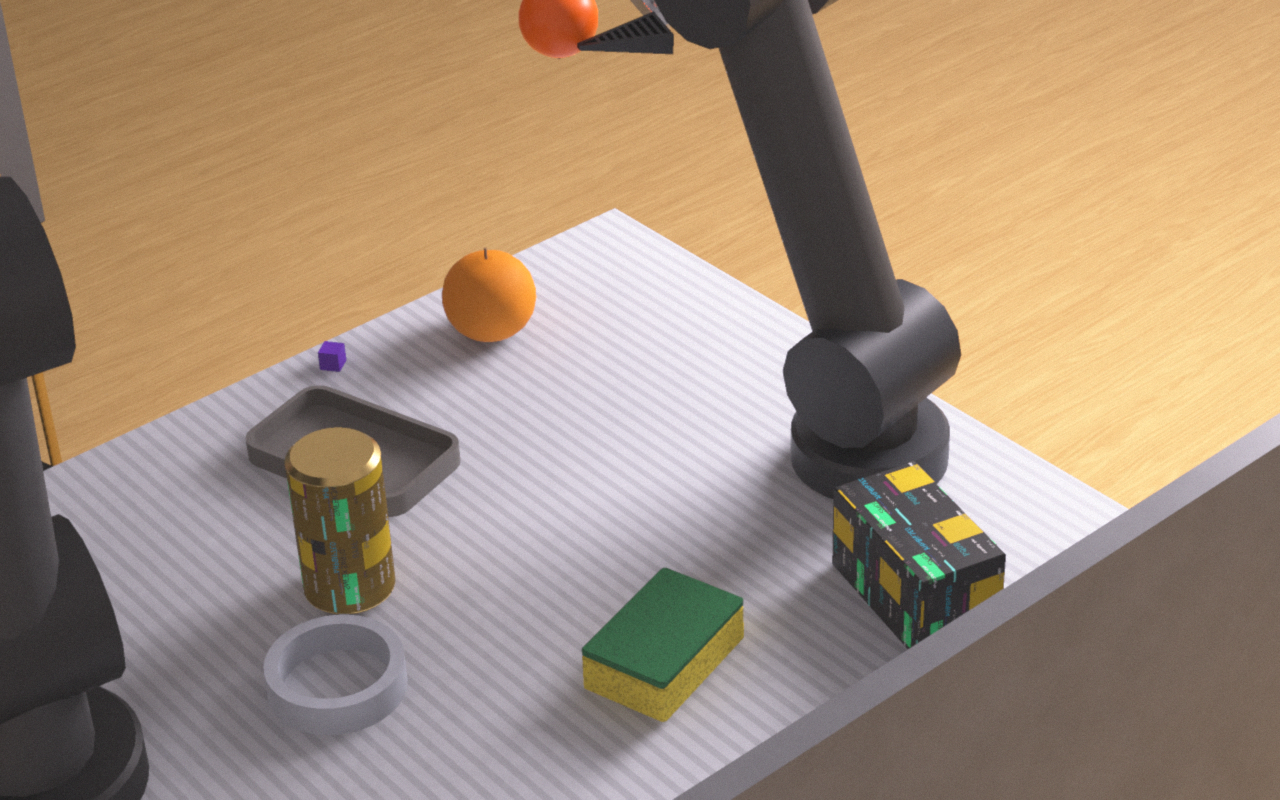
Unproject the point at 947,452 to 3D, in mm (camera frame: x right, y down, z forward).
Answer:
(231, 39, 1781)

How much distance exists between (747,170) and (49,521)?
229.3 cm

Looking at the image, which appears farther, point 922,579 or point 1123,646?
point 922,579

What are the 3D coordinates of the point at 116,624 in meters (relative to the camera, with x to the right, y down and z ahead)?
(-0.320, 0.137, 1.451)

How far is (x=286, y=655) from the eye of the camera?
162.4 centimetres

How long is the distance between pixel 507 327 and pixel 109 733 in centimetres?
53.1

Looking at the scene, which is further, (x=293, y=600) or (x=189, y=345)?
(x=189, y=345)

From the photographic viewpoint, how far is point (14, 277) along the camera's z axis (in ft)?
4.132

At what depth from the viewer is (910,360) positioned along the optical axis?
5.638 feet

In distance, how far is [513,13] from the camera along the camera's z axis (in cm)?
406.9

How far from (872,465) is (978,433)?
12.7 cm

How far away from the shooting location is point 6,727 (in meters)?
1.461

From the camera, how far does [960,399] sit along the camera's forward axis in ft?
10.189

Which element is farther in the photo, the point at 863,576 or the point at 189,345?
the point at 189,345

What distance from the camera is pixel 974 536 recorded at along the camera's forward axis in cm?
162.0

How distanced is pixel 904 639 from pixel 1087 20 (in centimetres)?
254.4

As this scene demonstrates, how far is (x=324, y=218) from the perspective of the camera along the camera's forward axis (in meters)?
3.532
